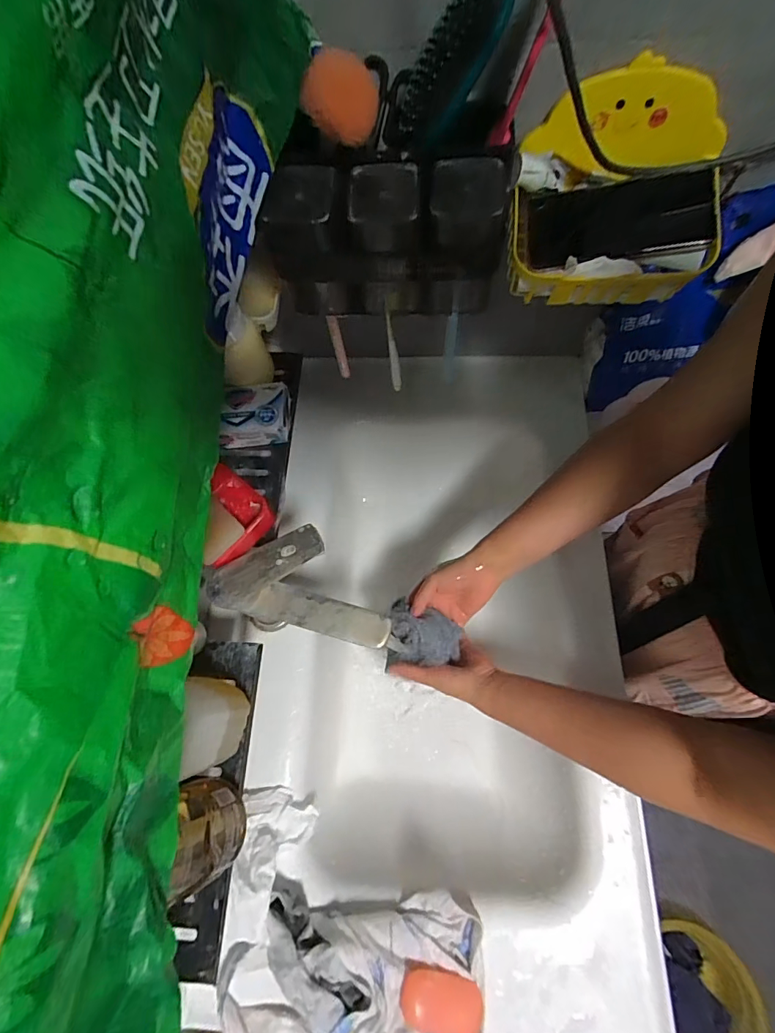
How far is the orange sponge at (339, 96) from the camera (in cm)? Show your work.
Opposite edges: (340, 48), (341, 143)
Actual size ≈ 7.3 cm
Size in pixels = √((341 - 340)² + (143 - 48)²) = 95 px
Focal length ≈ 440 px
Distance = focal length · actual size / size in pixels = 440 · 7.3 / 95 = 33.8 cm
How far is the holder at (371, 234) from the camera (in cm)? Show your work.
Opposite edges: (258, 237), (505, 231)
Actual size ≈ 23.4 cm
Size in pixels = √((505 - 258)² + (237 - 231)²) = 247 px
Distance = focal length · actual size / size in pixels = 440 · 23.4 / 247 = 41.7 cm
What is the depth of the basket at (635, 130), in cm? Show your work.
Opposite edges: (643, 52), (642, 303)
Actual size ≈ 24.1 cm
Size in pixels = √((643 - 642)² + (303 - 52)²) = 251 px
Distance = focal length · actual size / size in pixels = 440 · 24.1 / 251 = 42.2 cm
